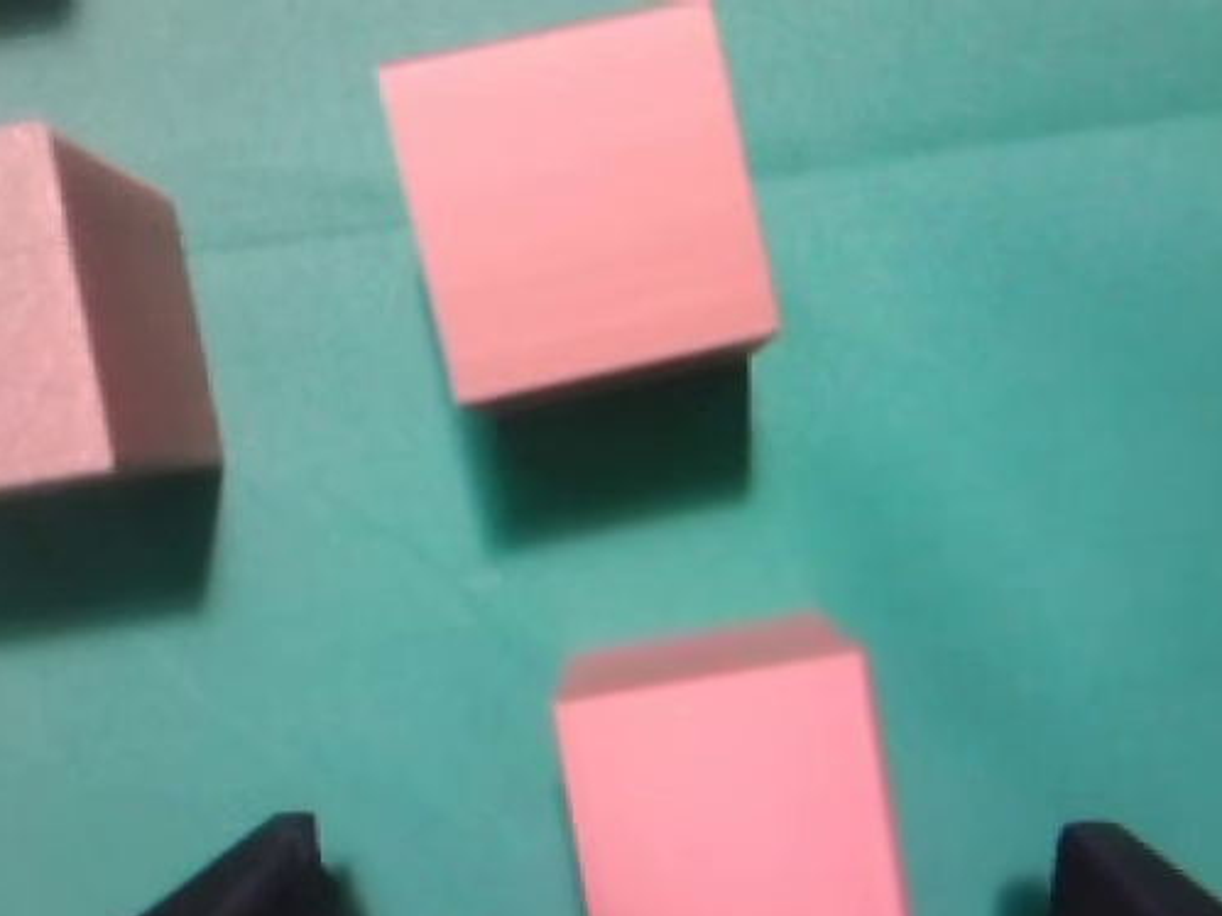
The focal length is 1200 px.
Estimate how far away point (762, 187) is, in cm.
13.7
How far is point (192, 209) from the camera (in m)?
0.133
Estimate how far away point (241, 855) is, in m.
0.103
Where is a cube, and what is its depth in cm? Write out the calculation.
Location: (723, 753)
Endpoints: (575, 843), (887, 790)
Size in pixels = sqrt((887 - 575)^2 + (843 - 790)^2) = 316 px
True size ≈ 2.9 cm
Distance = focal length * true size / size in pixels = 1200 * 2.9 / 316 = 11.0 cm
